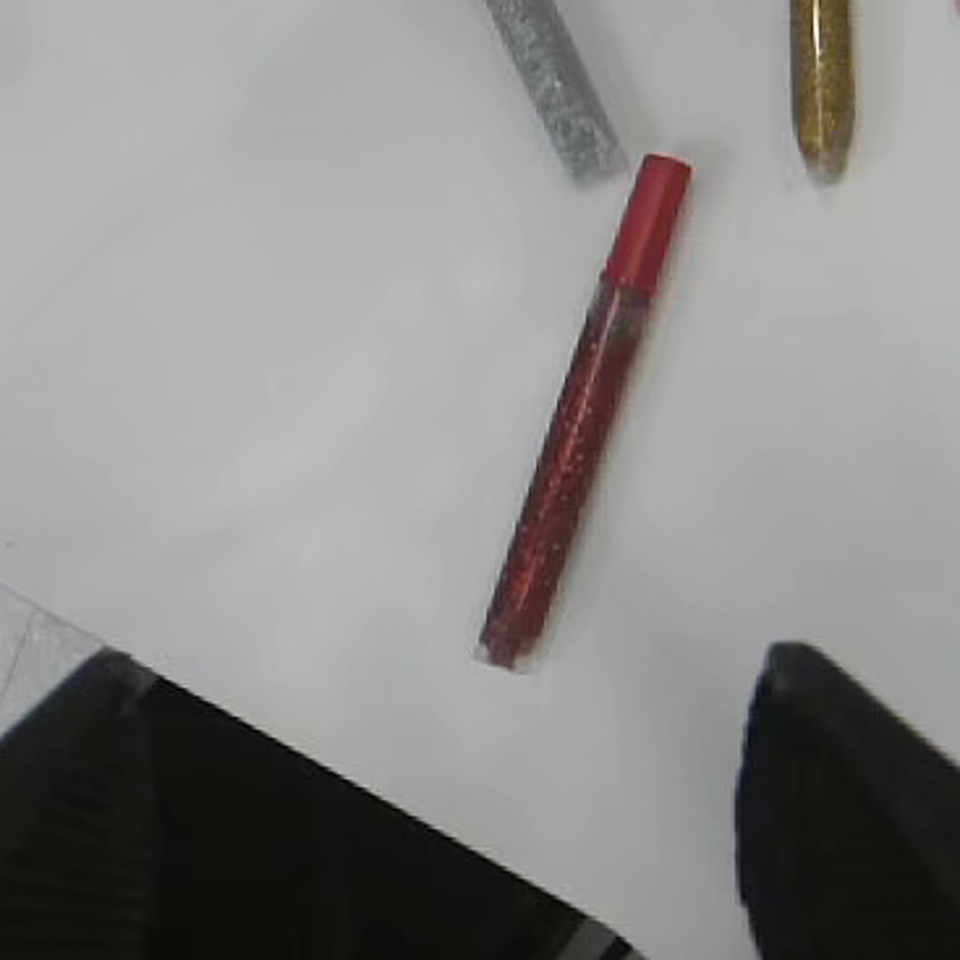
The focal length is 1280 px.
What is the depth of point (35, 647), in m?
1.188
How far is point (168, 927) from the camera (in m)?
0.503
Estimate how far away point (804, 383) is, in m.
0.308
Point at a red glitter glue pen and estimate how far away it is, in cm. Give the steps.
Pixel: (616, 323)
Edges: (501, 666), (670, 160)
Size in the image = sqrt((670 - 501)^2 + (666 - 160)^2) = 533 px
Real size ≈ 13.0 cm
Distance = focal length * real size / size in the image = 1280 * 13.0 / 533 = 31.2 cm
